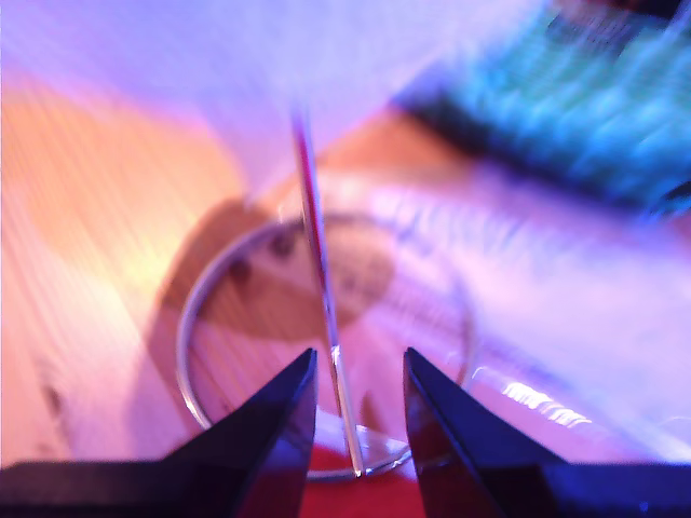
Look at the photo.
From where the picture was taken, the spot at pixel (230, 198) is about 27 centimetres away.
Measured in 3D, the distance from the spot at pixel (364, 268) to the spot at pixel (303, 253) is 3 centimetres.
The distance between the lens and the spot at pixel (303, 253) is 25 centimetres.
The spot at pixel (364, 268) lies at roughly 24 centimetres from the camera.
The spot at pixel (608, 453) sits 19 centimetres from the camera.
The depth of the spot at pixel (571, 38) is 31 centimetres.
The estimated depth of the spot at pixel (374, 316) from the camera is 23 centimetres.
The segment joining the spot at pixel (571, 38) and the spot at pixel (230, 198) has a length of 24 centimetres.
